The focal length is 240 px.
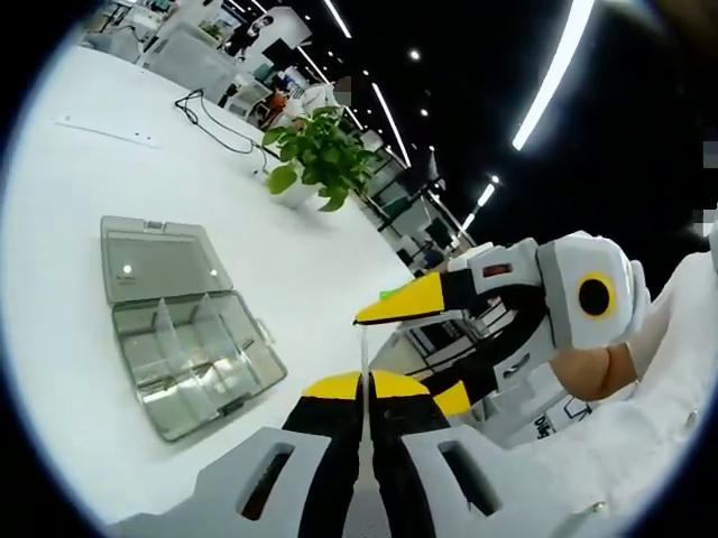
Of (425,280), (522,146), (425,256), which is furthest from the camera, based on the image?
(425,256)

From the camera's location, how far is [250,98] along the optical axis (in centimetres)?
200.3

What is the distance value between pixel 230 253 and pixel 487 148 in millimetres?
4177

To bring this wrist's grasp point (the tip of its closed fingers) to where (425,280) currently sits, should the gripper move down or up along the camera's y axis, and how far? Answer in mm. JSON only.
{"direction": "up", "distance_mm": 51}

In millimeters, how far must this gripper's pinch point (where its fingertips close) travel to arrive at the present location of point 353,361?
336

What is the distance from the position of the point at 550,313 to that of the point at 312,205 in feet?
2.926

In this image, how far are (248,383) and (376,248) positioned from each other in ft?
3.896

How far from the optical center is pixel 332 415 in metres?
0.070

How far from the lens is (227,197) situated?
43.1cm

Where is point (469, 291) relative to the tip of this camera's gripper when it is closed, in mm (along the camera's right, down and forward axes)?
(55, -45, 7)

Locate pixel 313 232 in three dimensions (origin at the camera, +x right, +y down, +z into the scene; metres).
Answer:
(-0.159, -0.108, 0.722)

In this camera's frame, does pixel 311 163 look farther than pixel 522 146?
No

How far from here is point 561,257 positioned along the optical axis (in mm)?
109

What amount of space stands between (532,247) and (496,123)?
3688 mm

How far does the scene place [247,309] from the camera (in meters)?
0.248

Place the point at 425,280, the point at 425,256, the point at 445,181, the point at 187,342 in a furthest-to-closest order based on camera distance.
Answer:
the point at 445,181, the point at 425,256, the point at 187,342, the point at 425,280

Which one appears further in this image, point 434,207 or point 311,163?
point 434,207

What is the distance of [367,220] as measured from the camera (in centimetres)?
181.2

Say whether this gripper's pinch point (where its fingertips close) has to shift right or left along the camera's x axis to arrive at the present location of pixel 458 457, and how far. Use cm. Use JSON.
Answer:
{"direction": "right", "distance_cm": 2.2}

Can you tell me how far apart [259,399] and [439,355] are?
10.157ft

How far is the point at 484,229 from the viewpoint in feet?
17.152

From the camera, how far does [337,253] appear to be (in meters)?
0.763

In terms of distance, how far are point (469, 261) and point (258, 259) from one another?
37.5cm

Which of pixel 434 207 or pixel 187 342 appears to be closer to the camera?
pixel 187 342

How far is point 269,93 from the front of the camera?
7.106 feet

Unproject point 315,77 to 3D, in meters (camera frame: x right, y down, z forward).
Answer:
(-1.120, -4.363, 4.075)

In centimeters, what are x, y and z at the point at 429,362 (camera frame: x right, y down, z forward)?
(87.9, 129.9, 294.9)
